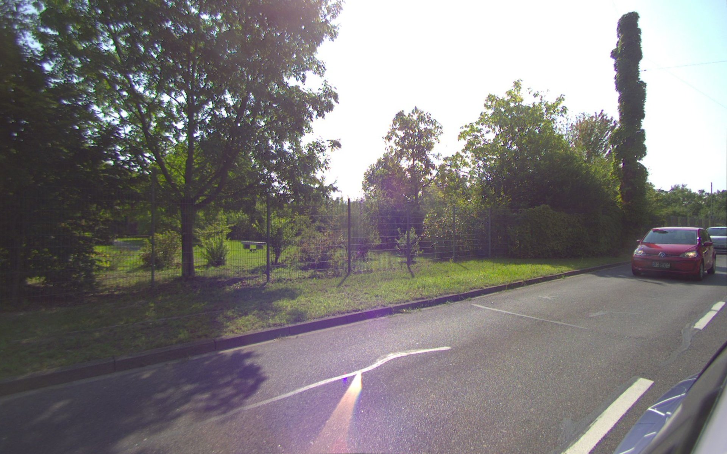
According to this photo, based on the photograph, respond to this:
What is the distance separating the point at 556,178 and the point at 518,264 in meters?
7.55

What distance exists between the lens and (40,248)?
22.9 feet

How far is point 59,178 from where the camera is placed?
22.7 feet

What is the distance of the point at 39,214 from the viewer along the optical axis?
22.1ft

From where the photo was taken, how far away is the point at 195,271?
10958 mm

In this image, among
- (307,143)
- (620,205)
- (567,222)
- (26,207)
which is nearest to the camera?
(26,207)

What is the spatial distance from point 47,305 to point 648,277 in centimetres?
1403

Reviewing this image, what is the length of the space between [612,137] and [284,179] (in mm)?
17724

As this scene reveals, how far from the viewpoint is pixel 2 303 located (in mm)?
6276

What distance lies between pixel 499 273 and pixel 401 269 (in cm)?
281

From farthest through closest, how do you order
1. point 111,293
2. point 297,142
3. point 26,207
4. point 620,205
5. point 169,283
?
point 620,205
point 297,142
point 169,283
point 111,293
point 26,207

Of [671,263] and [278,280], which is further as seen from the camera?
[671,263]

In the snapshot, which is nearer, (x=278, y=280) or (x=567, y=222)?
(x=278, y=280)

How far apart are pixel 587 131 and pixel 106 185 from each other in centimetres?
3981

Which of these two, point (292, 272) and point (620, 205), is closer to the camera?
point (292, 272)

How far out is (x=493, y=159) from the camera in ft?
72.2

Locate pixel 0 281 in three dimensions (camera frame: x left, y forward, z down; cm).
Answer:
(606, 637, 96)

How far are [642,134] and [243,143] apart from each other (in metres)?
19.1

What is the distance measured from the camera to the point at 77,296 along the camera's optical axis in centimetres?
739

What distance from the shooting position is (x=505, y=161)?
19.5m

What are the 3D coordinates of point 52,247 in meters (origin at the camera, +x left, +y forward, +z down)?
(5.49, 6.74, 0.43)

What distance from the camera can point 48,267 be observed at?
701 centimetres

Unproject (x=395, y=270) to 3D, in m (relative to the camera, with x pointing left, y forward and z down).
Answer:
(-1.08, 11.08, 1.35)
